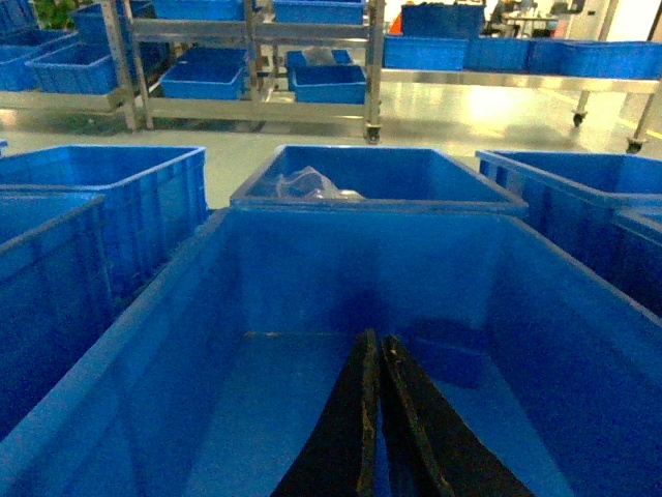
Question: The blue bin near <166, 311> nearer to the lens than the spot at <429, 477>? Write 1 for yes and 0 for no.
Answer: 0

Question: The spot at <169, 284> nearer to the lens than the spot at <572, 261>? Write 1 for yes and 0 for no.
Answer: 1

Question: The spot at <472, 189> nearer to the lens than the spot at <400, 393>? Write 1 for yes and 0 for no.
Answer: 0

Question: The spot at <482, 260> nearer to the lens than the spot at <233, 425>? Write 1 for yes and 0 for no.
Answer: 0

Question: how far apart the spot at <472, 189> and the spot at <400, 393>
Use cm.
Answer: 60.6 cm

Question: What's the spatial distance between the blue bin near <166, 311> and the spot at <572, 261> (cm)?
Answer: 30.4 cm

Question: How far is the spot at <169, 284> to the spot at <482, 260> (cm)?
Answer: 32.8 cm

